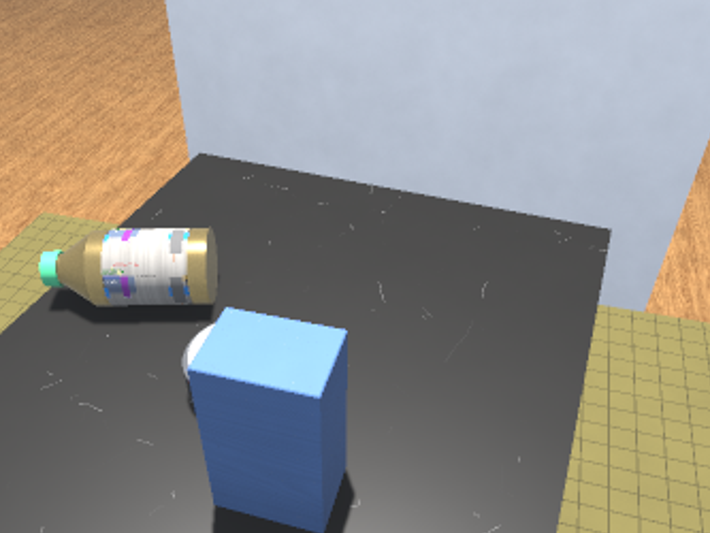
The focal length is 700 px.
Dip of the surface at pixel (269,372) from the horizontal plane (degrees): 0 deg
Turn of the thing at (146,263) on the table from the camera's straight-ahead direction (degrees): 87 deg
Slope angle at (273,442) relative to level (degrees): 90 deg
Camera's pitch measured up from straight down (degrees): 53 deg
